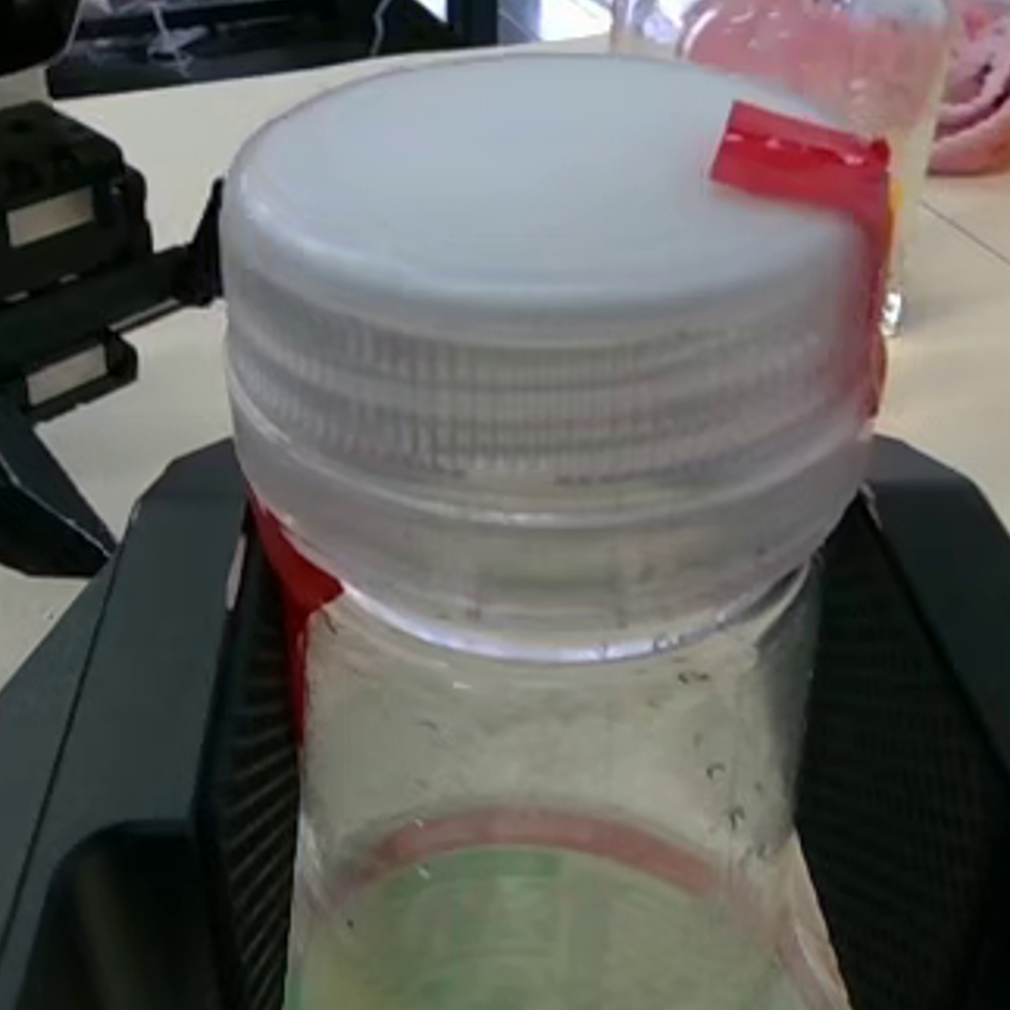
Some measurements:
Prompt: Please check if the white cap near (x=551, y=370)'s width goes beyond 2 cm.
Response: yes

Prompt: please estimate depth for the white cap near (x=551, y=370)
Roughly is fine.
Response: roughly 0.06 m

